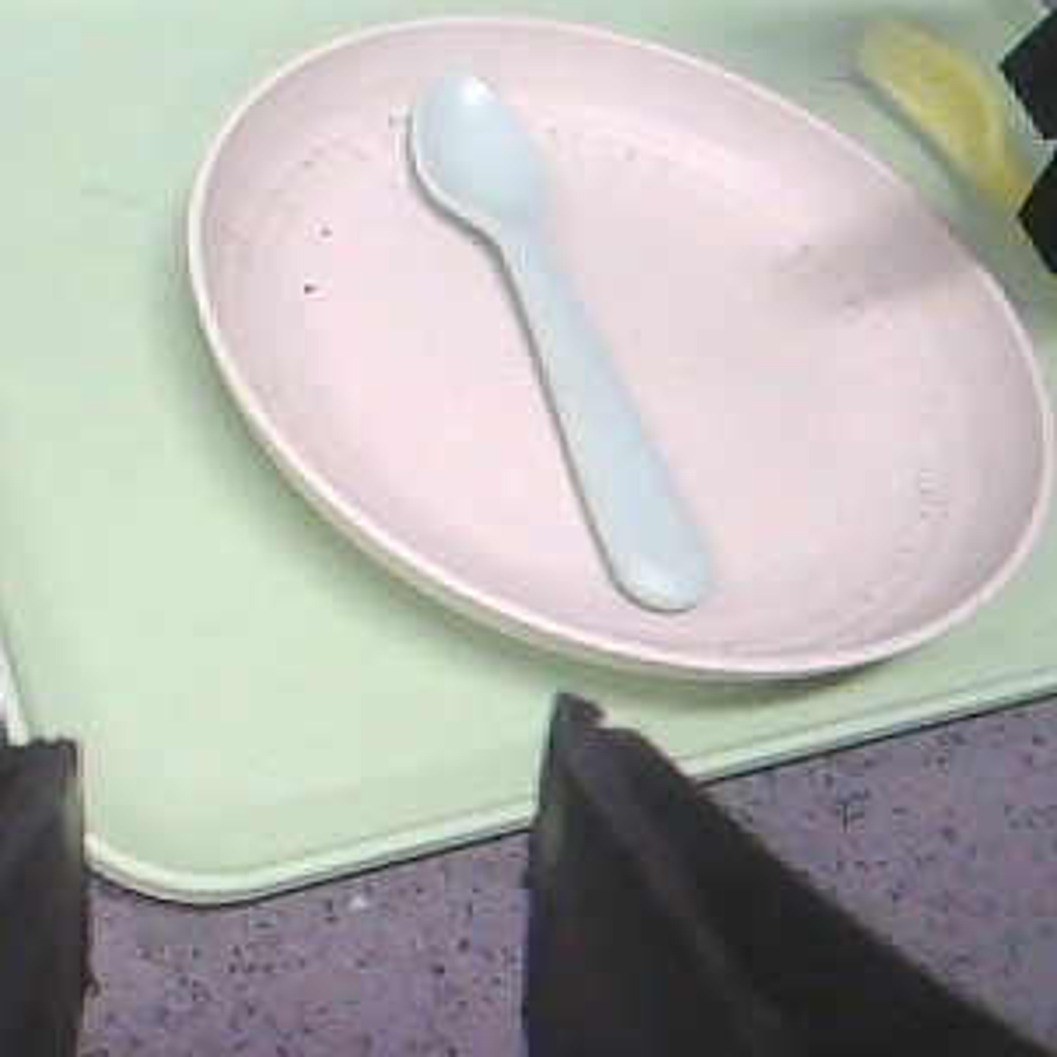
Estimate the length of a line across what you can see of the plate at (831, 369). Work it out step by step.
True size ≈ 19.3 cm
Opposite edges: (214, 150), (1022, 554)
Size in the image = √((1022 - 214)² + (554 - 150)²) = 903 px
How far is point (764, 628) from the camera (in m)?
0.354
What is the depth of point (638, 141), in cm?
44.8
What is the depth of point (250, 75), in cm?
44.9
